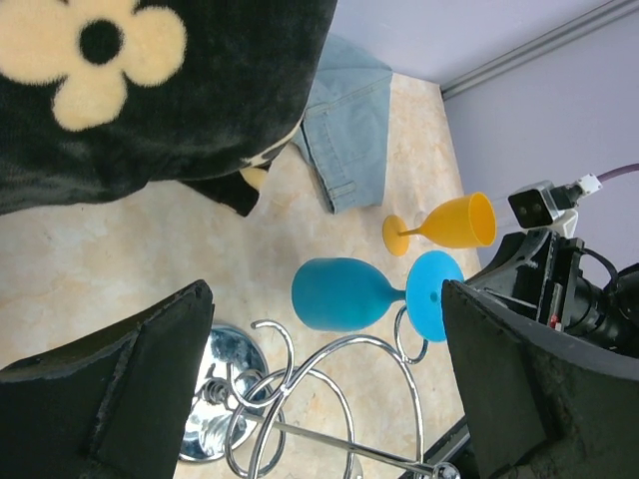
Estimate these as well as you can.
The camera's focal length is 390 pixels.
Measured from the camera, pixel (189, 379) is 12.4 centimeters away.
Measured from the camera, pixel (351, 405) is 57.2 centimeters away.
Measured from the camera, pixel (589, 319) is 35.9 centimeters away.
Measured from the camera, pixel (181, 232) is 43.9 centimeters away.
Measured from the camera, pixel (262, 340) is 48.7 centimeters away.
Measured from the camera, pixel (261, 278) is 50.0 centimeters away.
The image puts pixel (485, 414) at a depth of 10.7 centimeters.
As the crow flies, pixel (261, 278) to pixel (181, 232) is 11.7 centimeters.
